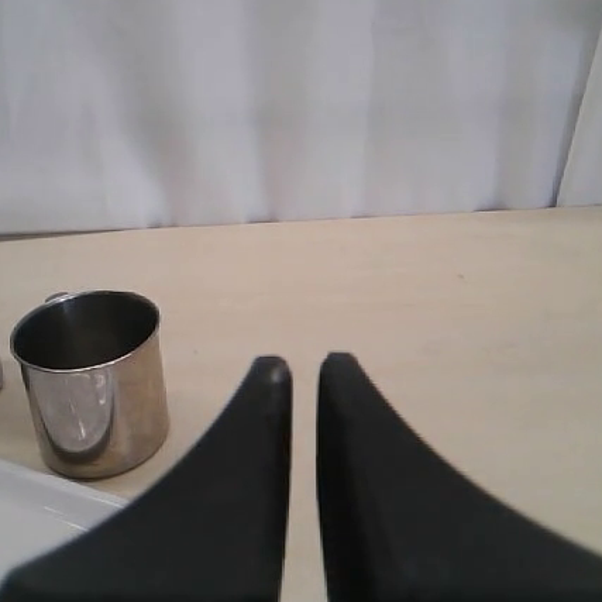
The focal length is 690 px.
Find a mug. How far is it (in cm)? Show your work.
Position in the image: (86, 348)
Edge pixels: (81, 291), (98, 477)
Size in the image = √((98 - 81)² + (477 - 291)²) = 187 px
Real size ≈ 11.1 cm
Depth = focal length × real size / size in the image = 690 × 11.1 / 187 = 41.0 cm
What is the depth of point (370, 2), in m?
0.63
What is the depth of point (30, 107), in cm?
66.1
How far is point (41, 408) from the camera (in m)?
0.38
